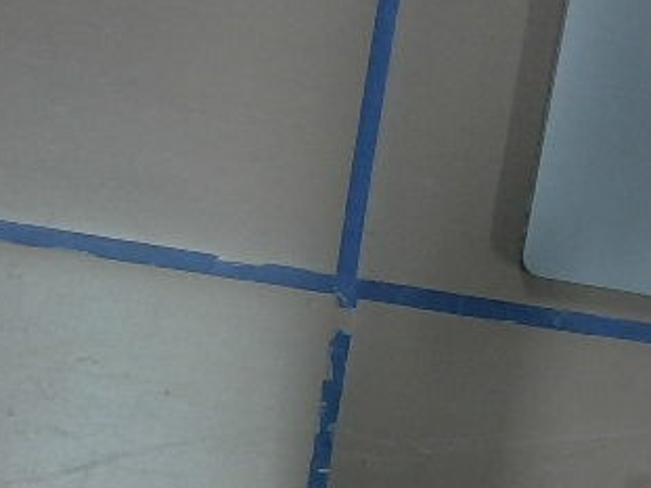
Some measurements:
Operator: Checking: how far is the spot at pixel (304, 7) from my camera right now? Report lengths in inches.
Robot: I'd say 18.4 in.
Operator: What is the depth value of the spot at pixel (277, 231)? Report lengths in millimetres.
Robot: I'd estimate 470 mm.
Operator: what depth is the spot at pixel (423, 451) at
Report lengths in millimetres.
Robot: Its depth is about 474 mm.
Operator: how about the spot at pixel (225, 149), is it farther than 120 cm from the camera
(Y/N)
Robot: N
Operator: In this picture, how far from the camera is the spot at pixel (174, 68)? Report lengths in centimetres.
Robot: About 46.7 cm from the camera.
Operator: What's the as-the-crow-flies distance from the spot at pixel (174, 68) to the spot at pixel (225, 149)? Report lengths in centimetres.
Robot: Best guess: 4.5 cm.
